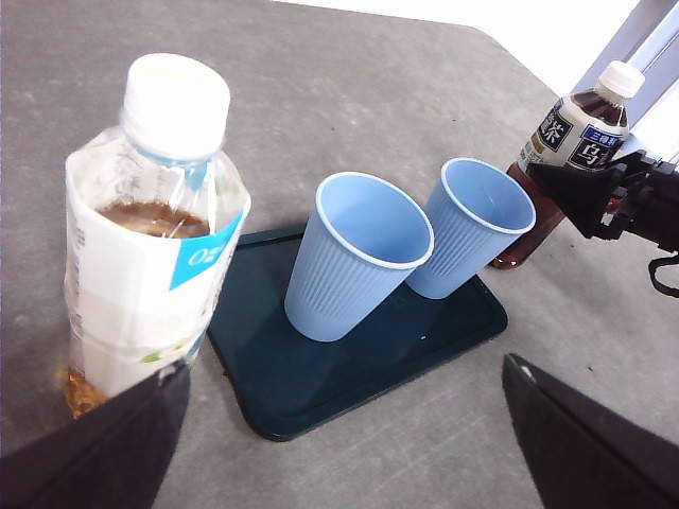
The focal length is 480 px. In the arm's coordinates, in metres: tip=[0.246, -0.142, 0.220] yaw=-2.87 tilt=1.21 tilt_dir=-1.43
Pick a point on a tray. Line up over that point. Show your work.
Tray: at (351, 370)
Spot straight below the gripper: below the picture
Offset right in the picture ≈ 0.067 m
Offset up in the picture ≈ 0.135 m
Picture right, in the arm's axes = (cos(yaw), sin(yaw)) = (cos(-2.87), sin(-2.87)) = (-0.963, -0.268)
Picture up, in the arm's axes = (-sin(yaw), cos(yaw)) = (0.268, -0.963)
Move = offset right × picture right + offset up × picture up = 0.067 × (-0.963, -0.268) + 0.135 × (0.268, -0.963) = (-0.028, -0.148) m
Goal = tip + move = (0.246, -0.142) + (-0.028, -0.148) = (0.218, -0.290) m
Length of the move = √((-0.028)² + (-0.148)²) = 0.151 m
Lined up before the move (within 0.02 m)? 0.151 ≥ 0.02, so no
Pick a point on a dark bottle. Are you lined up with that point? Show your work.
Dark bottle: at (577, 134)
Spot straight below the gripper: below the picture
Offset right in the picture ≈ 0.203 m
Offset up in the picture ≈ 0.280 m
Picture right, in the arm's axes = (cos(yaw), sin(yaw)) = (cos(-2.87), sin(-2.87)) = (-0.963, -0.268)
Picture up, in the arm's axes = (-sin(yaw), cos(yaw)) = (0.268, -0.963)
Move = offset right × picture right + offset up × picture up = 0.203 × (-0.963, -0.268) + 0.280 × (0.268, -0.963) = (-0.120, -0.324) m
Goal = tip + move = (0.246, -0.142) + (-0.120, -0.324) = (0.126, -0.466) m
Length of the move = √((-0.120)² + (-0.324)²) = 0.346 m
Lined up (within 0.02 m)? 0.346 ≥ 0.02, so no
